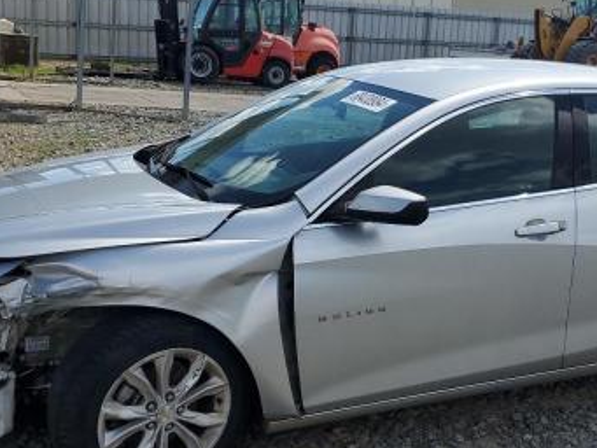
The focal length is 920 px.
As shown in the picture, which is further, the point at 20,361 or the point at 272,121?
the point at 272,121

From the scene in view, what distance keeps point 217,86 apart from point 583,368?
1991 centimetres

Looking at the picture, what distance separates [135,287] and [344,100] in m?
1.46

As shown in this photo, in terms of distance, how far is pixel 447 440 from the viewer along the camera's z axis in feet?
12.8

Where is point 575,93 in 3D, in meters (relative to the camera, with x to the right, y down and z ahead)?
(1.23, -0.58, 4.01)

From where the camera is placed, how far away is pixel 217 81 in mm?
23071

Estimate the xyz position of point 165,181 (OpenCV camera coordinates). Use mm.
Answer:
(-562, -180, 3973)

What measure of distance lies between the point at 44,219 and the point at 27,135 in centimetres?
848

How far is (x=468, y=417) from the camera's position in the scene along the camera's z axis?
4.09m

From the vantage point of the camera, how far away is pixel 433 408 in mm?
4164

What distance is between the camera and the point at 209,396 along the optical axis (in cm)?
335

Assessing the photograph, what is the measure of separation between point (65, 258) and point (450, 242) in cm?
143

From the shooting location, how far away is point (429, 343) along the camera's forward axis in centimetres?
358

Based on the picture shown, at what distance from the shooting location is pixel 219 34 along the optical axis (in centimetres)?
2265

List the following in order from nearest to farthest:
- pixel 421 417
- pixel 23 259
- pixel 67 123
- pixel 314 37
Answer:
1. pixel 23 259
2. pixel 421 417
3. pixel 67 123
4. pixel 314 37

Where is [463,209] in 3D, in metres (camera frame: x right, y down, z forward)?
(0.66, -0.06, 3.64)

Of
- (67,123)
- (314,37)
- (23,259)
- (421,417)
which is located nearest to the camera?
(23,259)

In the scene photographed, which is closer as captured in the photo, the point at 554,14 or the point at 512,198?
the point at 512,198

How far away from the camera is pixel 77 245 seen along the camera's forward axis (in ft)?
10.7

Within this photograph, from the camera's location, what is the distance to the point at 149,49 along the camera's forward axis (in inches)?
1266

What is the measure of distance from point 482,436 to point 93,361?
1.75 m

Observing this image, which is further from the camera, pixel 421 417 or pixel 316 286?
pixel 421 417

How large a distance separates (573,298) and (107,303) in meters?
1.92
